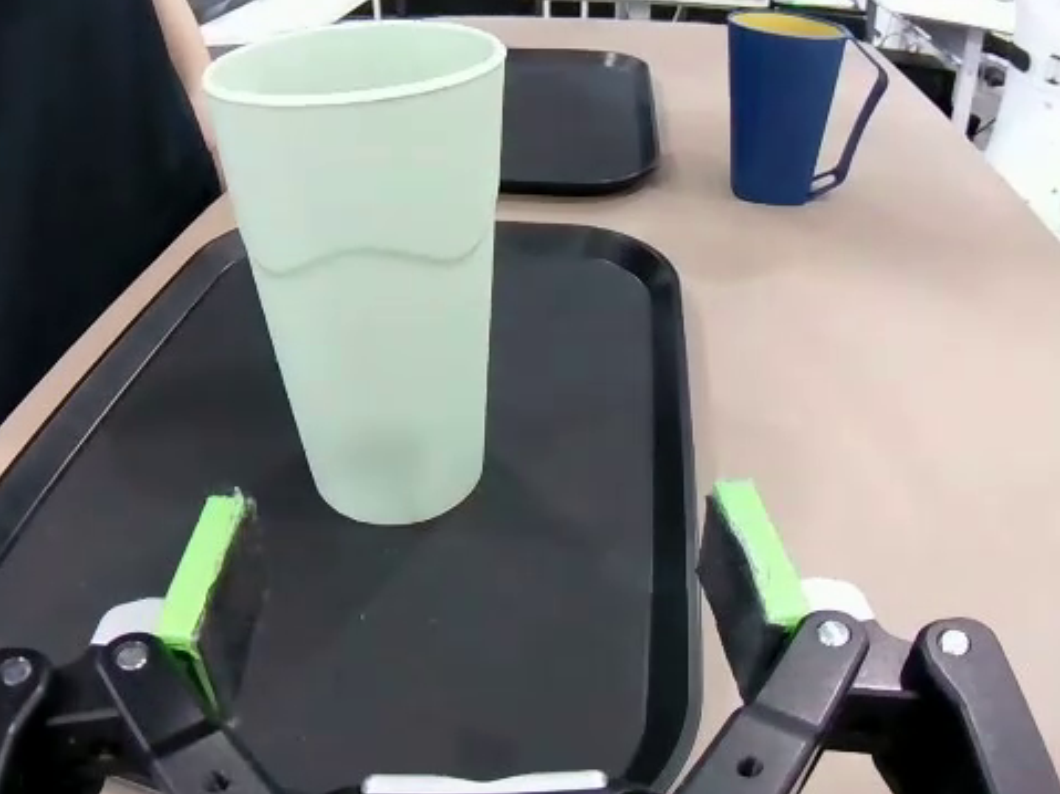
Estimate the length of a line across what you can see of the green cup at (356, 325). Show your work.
Actual size ≈ 16.9 cm
Edges: (356, 25), (356, 518)
Apparent size = 518 - 25 = 493 px
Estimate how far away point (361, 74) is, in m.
0.253
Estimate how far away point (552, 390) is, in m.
0.341
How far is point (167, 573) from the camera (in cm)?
25.4
